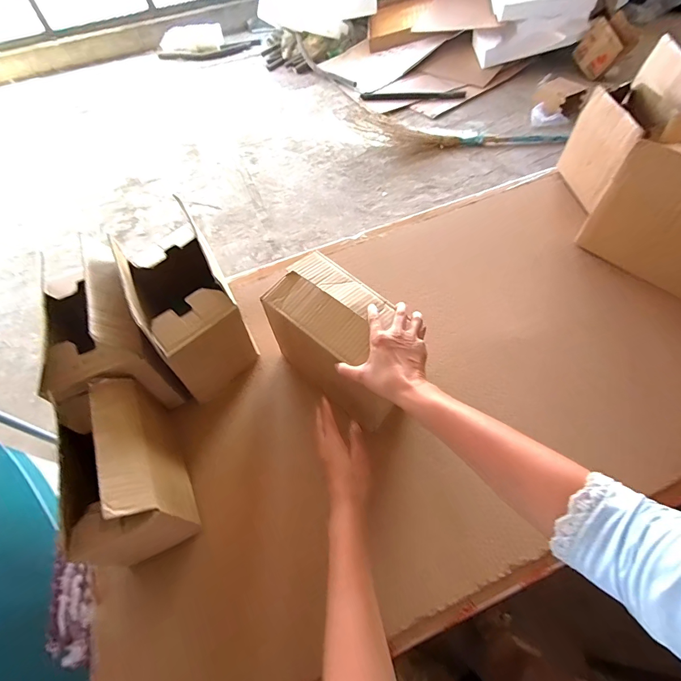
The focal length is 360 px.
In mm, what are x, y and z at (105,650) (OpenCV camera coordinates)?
(-287, 379, 444)

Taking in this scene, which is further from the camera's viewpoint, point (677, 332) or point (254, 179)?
point (254, 179)

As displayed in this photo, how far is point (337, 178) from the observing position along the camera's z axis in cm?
226.9

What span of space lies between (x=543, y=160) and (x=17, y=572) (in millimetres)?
2858

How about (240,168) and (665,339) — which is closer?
(665,339)

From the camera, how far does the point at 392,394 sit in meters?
0.42

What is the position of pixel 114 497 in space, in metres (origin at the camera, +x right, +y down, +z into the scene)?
(-0.245, 0.170, 0.394)

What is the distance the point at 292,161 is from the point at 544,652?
263.6cm

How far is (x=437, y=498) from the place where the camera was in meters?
0.53

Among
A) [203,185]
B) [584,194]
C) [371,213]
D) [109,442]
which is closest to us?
[109,442]

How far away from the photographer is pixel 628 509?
0.27 meters

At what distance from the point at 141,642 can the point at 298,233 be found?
71.38 inches

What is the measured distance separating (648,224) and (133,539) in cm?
92.4

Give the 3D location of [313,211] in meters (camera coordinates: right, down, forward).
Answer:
(-0.154, -0.741, 2.074)

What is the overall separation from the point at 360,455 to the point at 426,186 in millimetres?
2054

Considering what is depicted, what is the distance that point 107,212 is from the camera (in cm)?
215.3

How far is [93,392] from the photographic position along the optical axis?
0.46 meters

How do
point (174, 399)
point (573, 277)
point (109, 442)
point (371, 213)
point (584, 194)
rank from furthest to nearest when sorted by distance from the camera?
point (371, 213) → point (584, 194) → point (573, 277) → point (174, 399) → point (109, 442)

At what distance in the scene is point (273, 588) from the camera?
0.51 metres

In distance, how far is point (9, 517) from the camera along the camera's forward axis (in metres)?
0.71

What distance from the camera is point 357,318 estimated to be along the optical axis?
50.6 cm

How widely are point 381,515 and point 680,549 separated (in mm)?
348

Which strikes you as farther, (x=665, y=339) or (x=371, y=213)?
(x=371, y=213)
